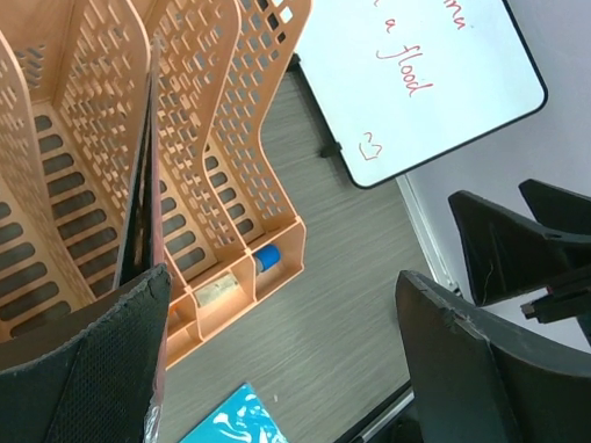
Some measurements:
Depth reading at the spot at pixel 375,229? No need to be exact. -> The depth is 734 mm.
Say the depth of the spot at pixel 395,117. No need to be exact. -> Depth: 665 mm.
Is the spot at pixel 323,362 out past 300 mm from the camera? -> Yes.
